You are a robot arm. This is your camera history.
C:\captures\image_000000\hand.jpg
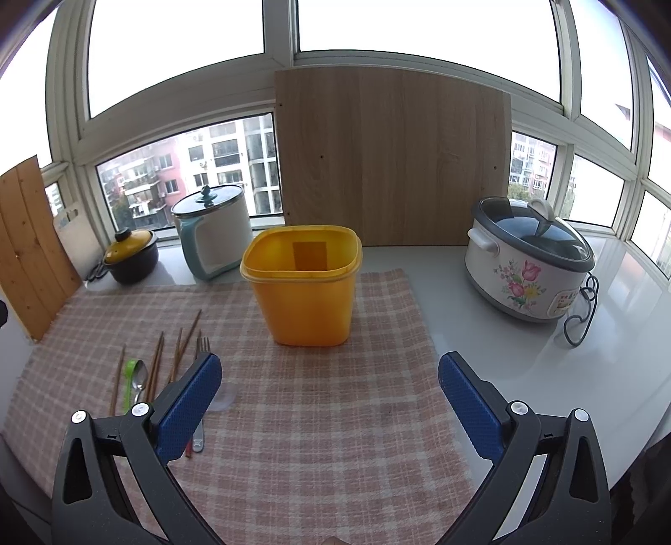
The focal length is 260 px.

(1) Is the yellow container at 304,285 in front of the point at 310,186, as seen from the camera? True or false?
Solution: true
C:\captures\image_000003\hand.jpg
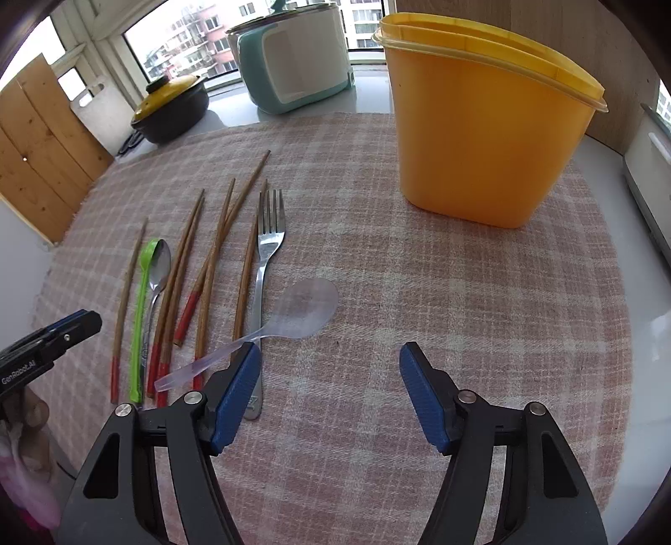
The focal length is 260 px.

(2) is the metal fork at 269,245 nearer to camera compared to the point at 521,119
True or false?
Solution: false
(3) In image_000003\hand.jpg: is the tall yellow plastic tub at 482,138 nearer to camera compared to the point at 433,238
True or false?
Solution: true
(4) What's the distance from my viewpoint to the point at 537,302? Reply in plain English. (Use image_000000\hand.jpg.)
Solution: The camera is 12.6 inches from the point at 537,302.
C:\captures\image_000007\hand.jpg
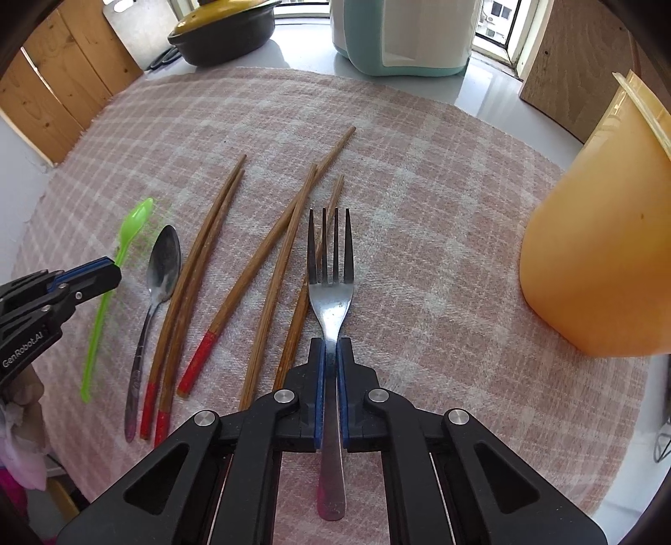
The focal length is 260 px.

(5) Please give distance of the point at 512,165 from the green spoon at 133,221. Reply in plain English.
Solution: My estimate is 11.7 inches.
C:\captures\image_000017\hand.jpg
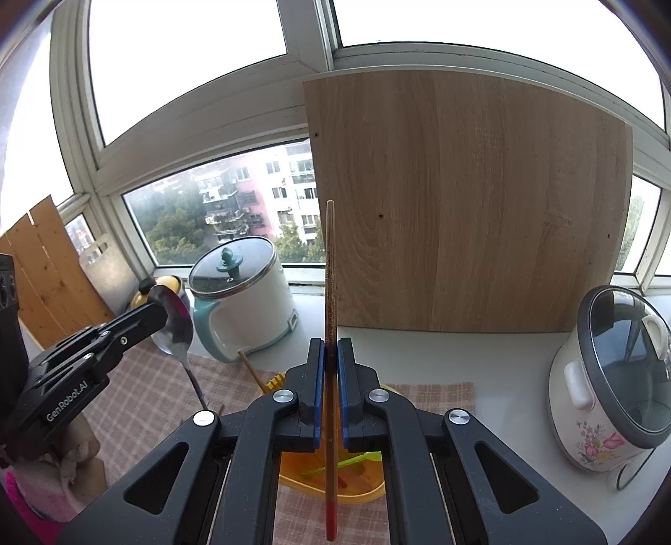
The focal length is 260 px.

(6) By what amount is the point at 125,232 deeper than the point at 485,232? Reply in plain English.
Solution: The gap is 11.5 inches.
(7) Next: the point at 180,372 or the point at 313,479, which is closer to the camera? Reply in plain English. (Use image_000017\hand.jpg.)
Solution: That's the point at 313,479.
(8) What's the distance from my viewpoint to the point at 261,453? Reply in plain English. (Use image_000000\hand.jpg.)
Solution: Depth: 9.4 inches.
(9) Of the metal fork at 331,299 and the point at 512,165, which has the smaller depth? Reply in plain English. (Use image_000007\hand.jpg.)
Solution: That would be the metal fork at 331,299.
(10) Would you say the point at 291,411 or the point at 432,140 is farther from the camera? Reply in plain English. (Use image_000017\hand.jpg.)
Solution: the point at 432,140
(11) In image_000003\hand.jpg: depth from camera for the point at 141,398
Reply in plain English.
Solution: I'd estimate 6.4 inches.
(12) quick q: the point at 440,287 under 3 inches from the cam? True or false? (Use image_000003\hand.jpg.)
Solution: false
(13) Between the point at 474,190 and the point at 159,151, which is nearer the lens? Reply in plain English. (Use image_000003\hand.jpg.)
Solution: The point at 474,190 is closest.
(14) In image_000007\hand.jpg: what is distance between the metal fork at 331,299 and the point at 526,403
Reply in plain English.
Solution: Just about 5.5 inches.
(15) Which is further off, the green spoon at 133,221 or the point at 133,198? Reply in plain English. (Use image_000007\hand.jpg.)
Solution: It's the point at 133,198.
